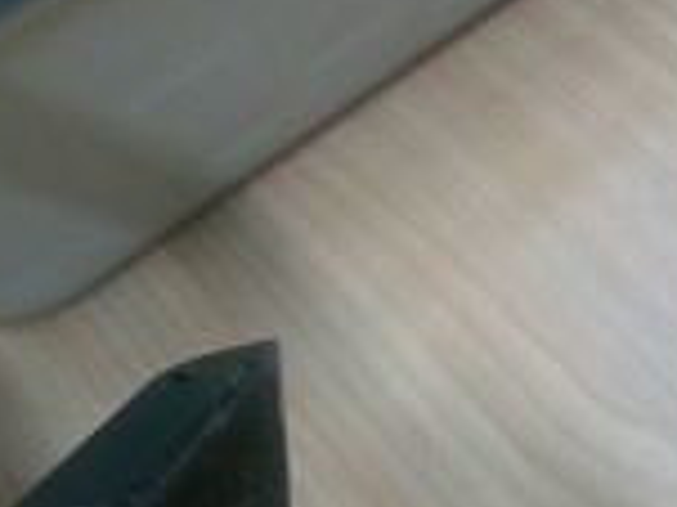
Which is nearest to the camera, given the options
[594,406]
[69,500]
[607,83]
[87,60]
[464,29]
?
[69,500]

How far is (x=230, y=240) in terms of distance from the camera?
257 millimetres

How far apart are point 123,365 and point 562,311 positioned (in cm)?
10.5

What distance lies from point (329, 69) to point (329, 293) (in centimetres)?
5.9

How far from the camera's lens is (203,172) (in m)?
0.25

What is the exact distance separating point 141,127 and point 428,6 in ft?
0.26

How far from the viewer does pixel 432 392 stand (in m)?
0.21

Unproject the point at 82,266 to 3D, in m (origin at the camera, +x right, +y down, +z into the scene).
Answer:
(-0.059, 0.004, 0.253)

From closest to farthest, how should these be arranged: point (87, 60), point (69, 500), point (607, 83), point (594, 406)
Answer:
point (69, 500), point (594, 406), point (87, 60), point (607, 83)

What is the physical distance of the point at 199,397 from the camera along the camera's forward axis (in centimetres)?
8.8

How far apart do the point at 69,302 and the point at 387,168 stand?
0.280 ft

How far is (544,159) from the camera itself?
23.7 centimetres

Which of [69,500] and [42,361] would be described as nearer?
[69,500]

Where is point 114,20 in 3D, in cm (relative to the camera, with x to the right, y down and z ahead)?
(-4.4, -4.7, 21.8)

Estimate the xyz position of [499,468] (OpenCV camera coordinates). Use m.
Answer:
(0.032, 0.043, 0.192)

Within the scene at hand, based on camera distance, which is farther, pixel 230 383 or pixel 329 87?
pixel 329 87

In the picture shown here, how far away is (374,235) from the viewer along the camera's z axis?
242mm

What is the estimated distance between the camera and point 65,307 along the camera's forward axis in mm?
261

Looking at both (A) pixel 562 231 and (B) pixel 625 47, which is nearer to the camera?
(A) pixel 562 231

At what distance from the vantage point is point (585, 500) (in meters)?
0.18

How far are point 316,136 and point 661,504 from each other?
0.455ft

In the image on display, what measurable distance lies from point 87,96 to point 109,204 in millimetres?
29

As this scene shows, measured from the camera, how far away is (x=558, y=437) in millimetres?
191
